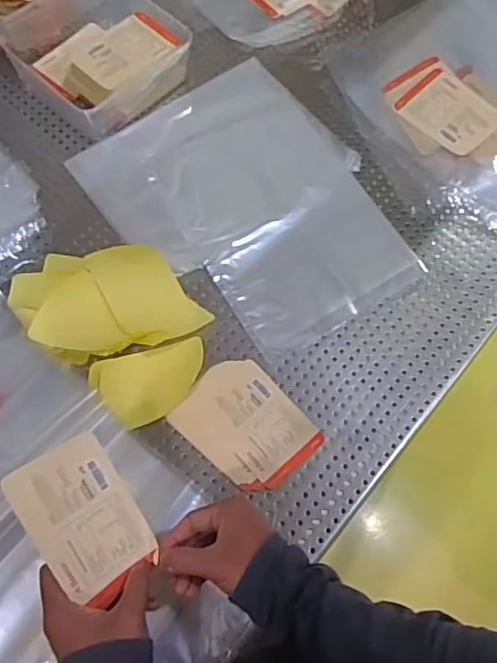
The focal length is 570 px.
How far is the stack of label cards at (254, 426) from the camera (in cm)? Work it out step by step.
Endpoints: (199, 379), (293, 472)
Physical span ≈ 14.7 cm
Apparent span = √((293 − 199)² + (472 − 379)²) = 132 px
Distance = focal length × physical span / apparent span = 570 × 14.7 / 132 = 63.5 cm
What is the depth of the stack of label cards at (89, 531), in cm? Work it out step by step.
Endpoints: (34, 459), (117, 599)
Physical span ≈ 13.2 cm
Apparent span = √((117 − 34)² + (599 − 459)²) = 163 px
Distance = focal length × physical span / apparent span = 570 × 13.2 / 163 = 46.2 cm
